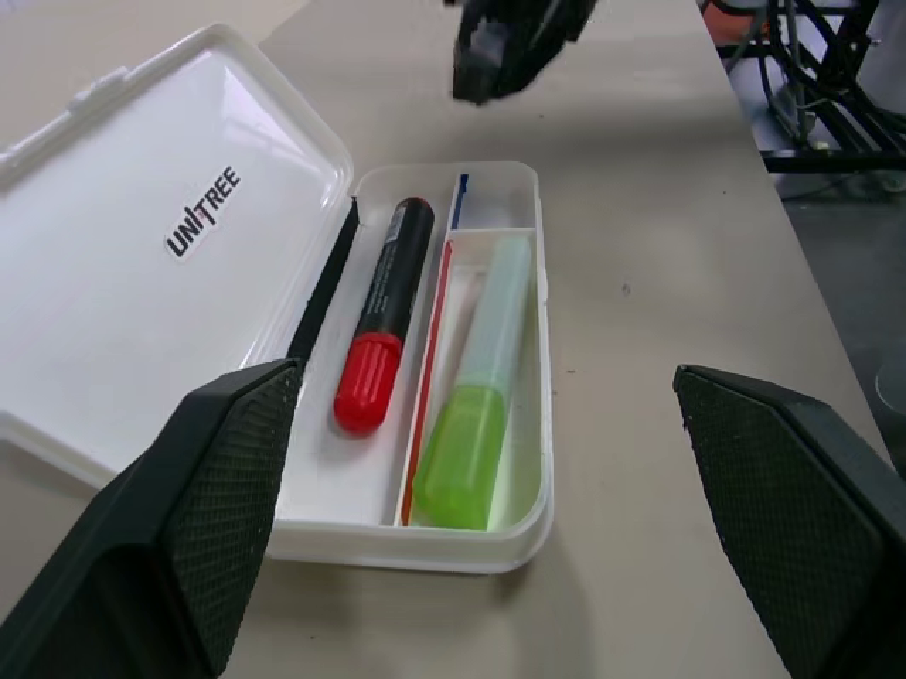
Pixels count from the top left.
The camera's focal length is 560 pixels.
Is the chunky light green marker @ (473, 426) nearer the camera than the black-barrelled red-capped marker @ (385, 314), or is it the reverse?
The chunky light green marker
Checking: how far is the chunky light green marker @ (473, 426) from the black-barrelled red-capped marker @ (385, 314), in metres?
About 0.06 metres
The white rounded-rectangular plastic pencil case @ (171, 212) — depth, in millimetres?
About 180 millimetres
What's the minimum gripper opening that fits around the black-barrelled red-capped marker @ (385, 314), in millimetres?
About 17 millimetres
